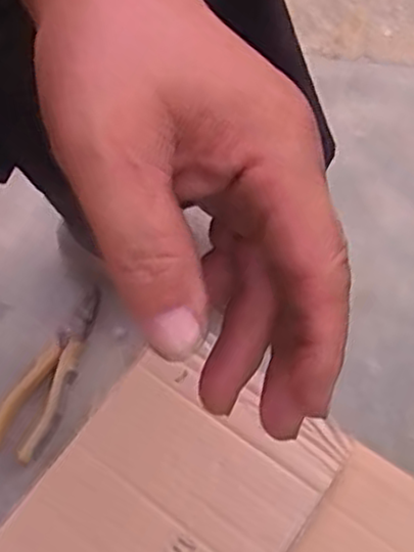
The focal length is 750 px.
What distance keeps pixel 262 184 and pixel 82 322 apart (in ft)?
1.710

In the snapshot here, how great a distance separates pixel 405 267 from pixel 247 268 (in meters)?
0.492

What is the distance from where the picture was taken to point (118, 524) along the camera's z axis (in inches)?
23.81

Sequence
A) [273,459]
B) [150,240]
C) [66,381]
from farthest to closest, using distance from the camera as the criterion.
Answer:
[66,381] > [273,459] > [150,240]

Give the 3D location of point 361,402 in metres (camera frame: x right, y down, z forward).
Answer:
(0.138, 0.113, 0.662)

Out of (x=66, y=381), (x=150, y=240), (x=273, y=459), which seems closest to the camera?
(x=150, y=240)

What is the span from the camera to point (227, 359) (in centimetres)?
25.7

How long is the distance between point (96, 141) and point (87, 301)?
0.537 metres

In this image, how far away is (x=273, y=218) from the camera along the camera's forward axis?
0.213 metres

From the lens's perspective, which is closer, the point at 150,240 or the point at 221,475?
the point at 150,240

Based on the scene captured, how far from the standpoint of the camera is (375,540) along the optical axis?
0.588 metres

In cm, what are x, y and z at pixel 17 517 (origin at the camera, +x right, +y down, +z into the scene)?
(-15.0, 19.4, 62.5)

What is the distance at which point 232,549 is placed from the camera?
579 mm

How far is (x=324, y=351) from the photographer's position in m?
0.218

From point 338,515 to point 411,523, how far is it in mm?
58

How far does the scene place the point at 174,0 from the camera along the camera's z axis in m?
0.223

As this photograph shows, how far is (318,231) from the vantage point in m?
0.212

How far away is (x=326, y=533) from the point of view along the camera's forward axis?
59.5 cm

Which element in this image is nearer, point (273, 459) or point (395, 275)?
point (273, 459)

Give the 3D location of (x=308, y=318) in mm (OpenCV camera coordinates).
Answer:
(30, 12, 216)

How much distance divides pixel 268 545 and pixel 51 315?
290 millimetres

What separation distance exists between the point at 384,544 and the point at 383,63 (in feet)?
1.731

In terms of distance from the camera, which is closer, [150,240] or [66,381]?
[150,240]
